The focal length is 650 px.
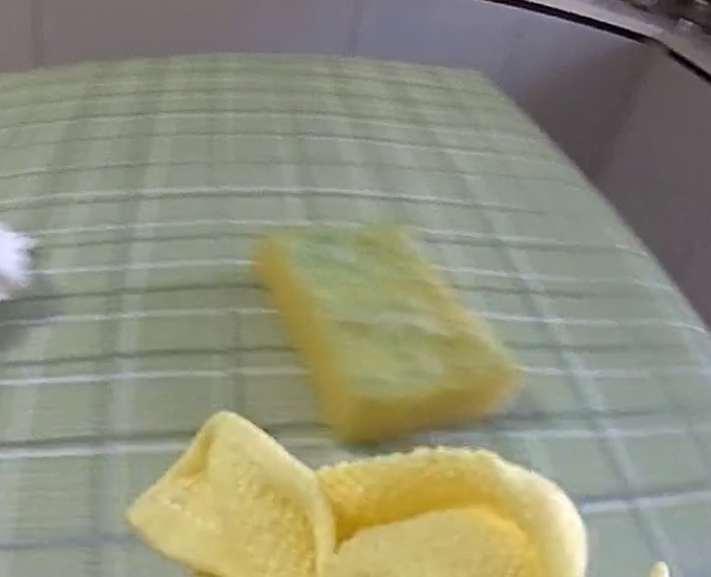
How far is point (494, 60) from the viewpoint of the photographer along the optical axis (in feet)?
5.463

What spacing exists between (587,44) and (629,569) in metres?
1.772

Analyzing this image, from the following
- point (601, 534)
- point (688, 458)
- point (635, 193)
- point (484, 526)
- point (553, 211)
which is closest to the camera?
point (484, 526)

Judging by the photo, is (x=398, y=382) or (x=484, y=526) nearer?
(x=484, y=526)

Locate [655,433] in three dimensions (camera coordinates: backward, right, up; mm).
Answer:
(-237, 123, -54)

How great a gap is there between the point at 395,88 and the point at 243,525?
0.439 meters

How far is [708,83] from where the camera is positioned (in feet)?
4.883

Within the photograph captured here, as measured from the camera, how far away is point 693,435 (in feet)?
0.784

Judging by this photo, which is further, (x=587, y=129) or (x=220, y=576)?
(x=587, y=129)

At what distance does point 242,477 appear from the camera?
112mm

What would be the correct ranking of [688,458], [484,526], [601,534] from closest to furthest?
[484,526] → [601,534] → [688,458]

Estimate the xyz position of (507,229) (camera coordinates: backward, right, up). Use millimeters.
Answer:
(-343, 81, 34)

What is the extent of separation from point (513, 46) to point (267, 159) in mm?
1491

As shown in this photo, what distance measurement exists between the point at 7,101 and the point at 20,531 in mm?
363

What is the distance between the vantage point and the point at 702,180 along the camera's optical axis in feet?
5.028

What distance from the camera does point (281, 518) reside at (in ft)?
0.344

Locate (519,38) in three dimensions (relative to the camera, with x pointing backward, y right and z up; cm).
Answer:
(-163.3, 42.2, 70.9)

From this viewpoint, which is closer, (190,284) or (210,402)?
(210,402)

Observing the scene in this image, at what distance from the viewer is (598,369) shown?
0.262 meters

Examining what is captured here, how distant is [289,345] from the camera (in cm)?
24.2

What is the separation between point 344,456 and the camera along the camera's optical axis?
0.668ft

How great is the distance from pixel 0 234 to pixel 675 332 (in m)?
0.314

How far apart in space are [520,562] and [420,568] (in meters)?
0.015
